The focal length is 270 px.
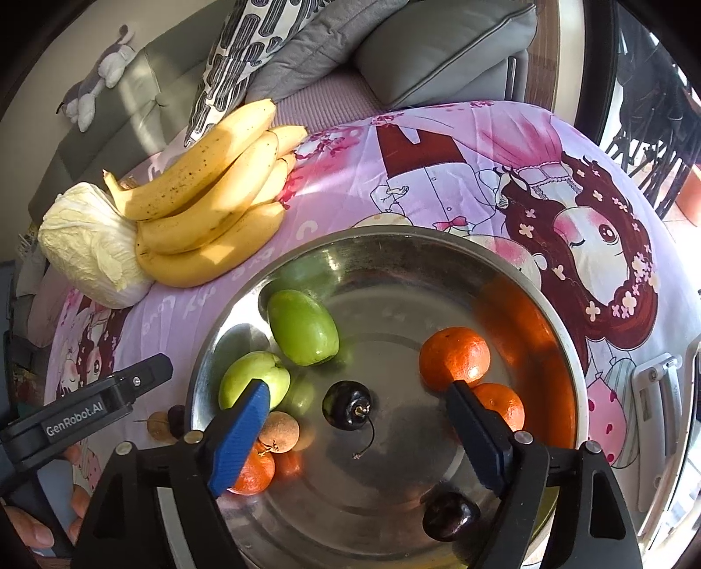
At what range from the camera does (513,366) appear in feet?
0.439

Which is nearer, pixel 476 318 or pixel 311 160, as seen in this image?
pixel 476 318

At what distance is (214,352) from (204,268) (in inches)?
3.90

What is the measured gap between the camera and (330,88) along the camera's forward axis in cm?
36.1

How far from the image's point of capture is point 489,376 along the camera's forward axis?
0.138m

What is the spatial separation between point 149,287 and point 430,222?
0.317m

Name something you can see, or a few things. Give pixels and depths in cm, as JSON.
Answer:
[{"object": "bananas", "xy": [206, 197], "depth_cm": 19.3}, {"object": "brown fruit", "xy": [278, 432], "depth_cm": 13.7}]

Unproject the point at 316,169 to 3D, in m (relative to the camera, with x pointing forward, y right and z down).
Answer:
(0.264, -0.044, -0.153)

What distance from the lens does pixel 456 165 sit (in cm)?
21.6

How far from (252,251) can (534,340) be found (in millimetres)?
230

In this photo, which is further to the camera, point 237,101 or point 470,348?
point 237,101

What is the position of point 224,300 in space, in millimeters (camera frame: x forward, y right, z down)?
(213, -114, -7)

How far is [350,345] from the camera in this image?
172mm

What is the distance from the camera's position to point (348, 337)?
0.174m

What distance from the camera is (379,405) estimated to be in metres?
0.152

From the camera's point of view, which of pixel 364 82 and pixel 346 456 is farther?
pixel 364 82

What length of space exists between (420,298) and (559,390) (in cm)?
10.4

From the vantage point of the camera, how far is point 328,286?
18.3cm
